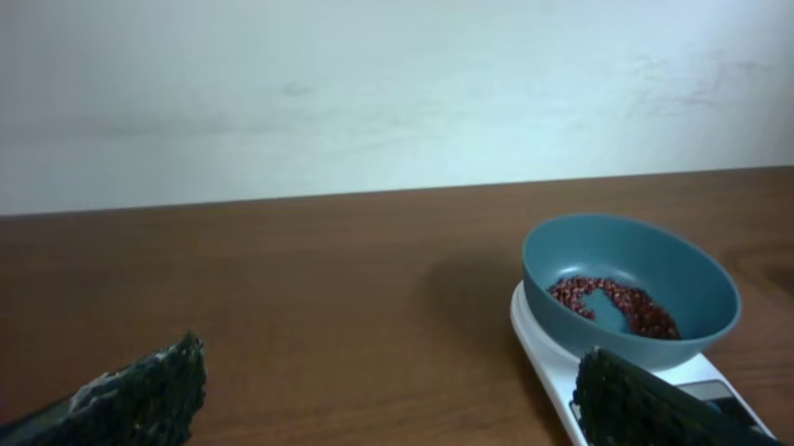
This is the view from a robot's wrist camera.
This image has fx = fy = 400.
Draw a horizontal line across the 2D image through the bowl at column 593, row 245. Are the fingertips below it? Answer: yes
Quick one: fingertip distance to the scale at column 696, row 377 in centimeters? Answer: 37.3 cm
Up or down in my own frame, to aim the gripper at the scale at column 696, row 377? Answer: down
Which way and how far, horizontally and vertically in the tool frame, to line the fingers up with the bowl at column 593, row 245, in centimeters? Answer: right by 20.6 cm, down by 13.5 cm
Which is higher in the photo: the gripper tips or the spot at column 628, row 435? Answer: the gripper tips
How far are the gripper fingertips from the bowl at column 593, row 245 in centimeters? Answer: 38.8 cm
